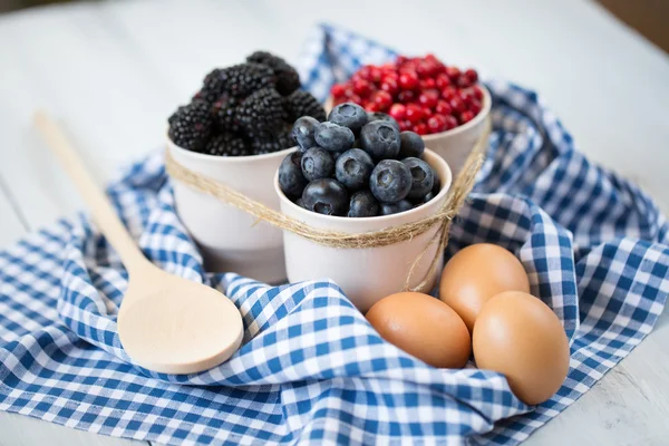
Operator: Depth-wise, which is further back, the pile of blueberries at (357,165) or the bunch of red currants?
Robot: bunch of red currants
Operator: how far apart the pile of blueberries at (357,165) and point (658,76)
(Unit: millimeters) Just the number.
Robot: 374
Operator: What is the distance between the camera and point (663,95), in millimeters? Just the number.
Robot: 795
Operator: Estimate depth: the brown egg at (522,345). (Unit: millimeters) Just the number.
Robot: 506
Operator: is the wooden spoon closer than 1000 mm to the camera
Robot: Yes
